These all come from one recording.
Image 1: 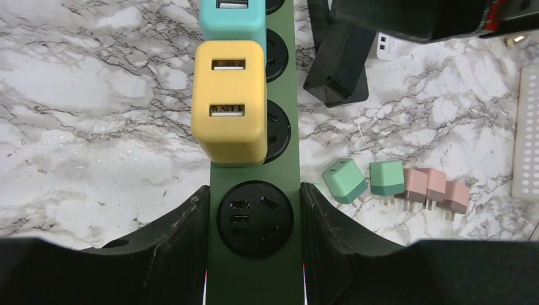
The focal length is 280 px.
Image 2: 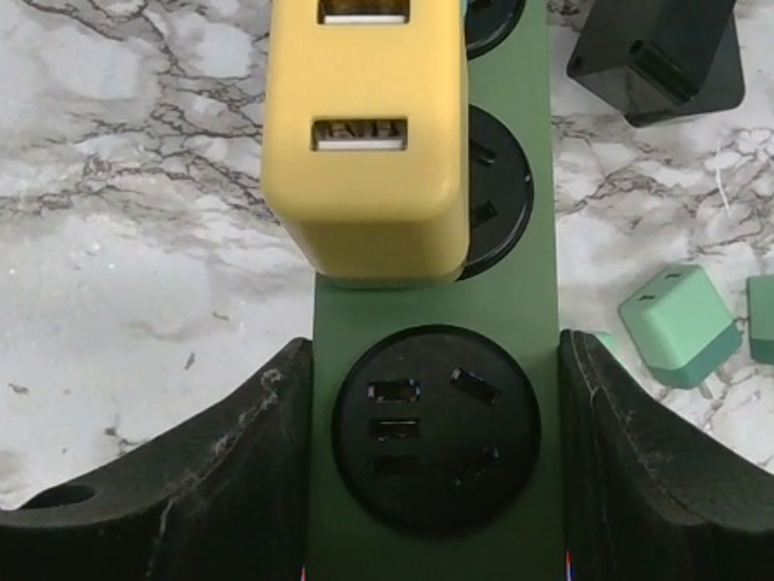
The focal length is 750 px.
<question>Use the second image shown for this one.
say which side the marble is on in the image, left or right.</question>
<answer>Left</answer>
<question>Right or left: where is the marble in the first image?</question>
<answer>Left</answer>
